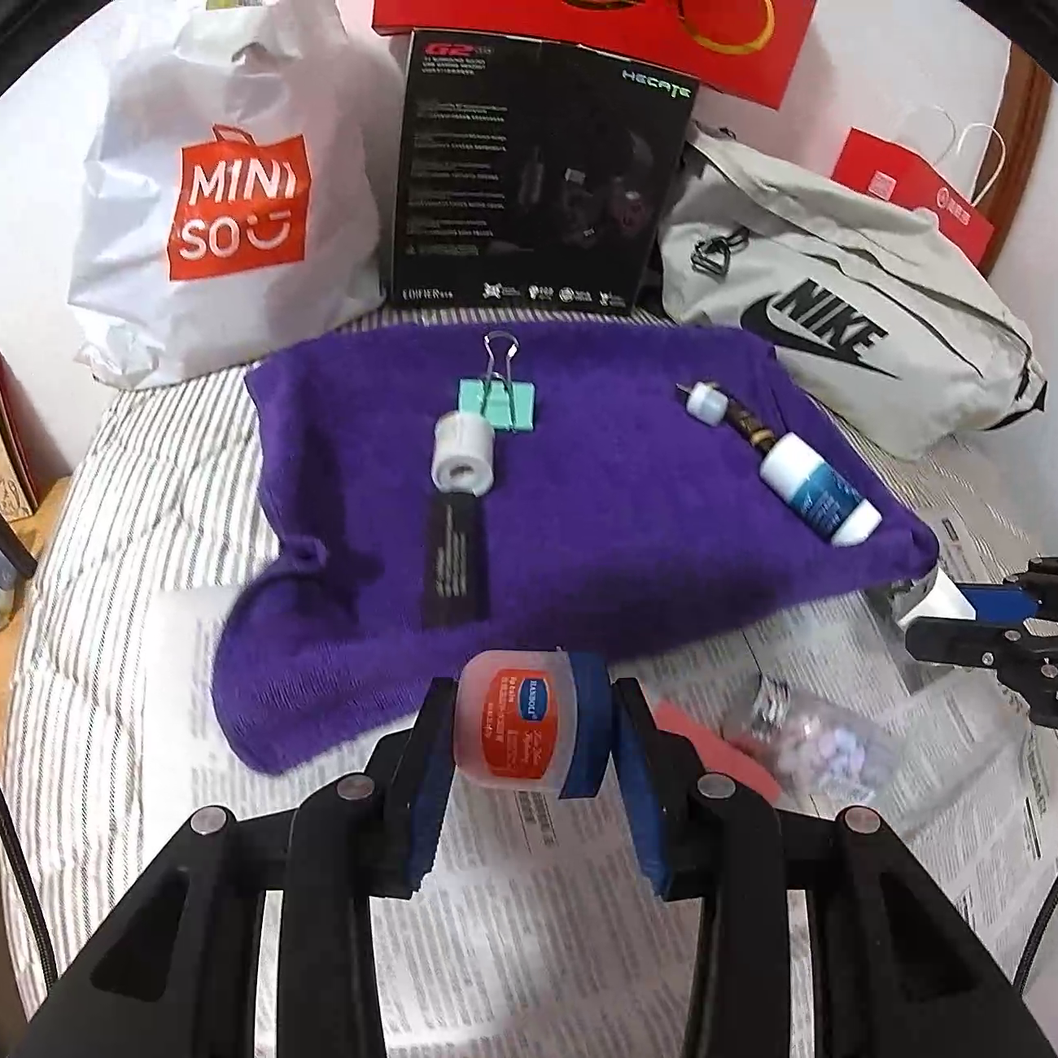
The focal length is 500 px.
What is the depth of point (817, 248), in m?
0.312
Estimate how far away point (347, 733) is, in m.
0.166
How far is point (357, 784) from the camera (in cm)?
7.9
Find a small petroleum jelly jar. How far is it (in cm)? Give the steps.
Location: (534, 714)
Edge pixels: (532, 789), (534, 652)
Apparent span = √((534 − 532)² + (789 − 652)²) = 137 px
True span ≈ 3.2 cm
Distance from the camera = focal length × true span / apparent span = 500 × 3.2 / 137 = 11.7 cm
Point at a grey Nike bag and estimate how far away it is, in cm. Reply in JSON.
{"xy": [873, 310], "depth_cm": 29.9}
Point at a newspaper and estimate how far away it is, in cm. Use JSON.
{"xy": [534, 942], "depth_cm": 13.4}
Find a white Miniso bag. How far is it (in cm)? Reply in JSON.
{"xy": [226, 240], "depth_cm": 19.8}
